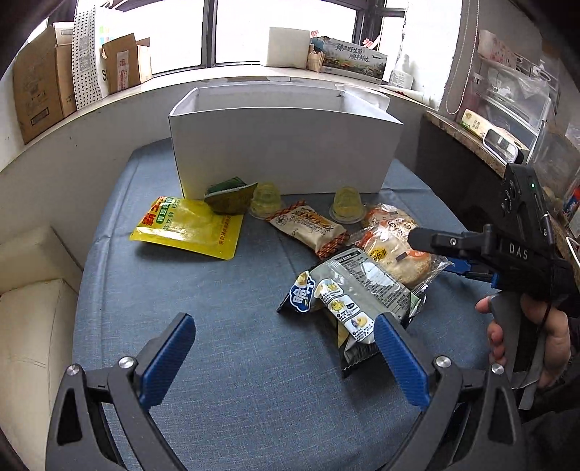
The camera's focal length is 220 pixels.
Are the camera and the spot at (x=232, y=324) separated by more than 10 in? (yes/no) No
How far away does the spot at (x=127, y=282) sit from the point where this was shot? 7.3 in
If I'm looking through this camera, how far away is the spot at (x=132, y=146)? 15.0 in
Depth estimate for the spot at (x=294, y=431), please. 4.8 in
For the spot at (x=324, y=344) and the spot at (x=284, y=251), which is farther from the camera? The spot at (x=284, y=251)
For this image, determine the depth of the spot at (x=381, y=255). 8.2 in
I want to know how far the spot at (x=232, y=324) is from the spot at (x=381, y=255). 6.1 in
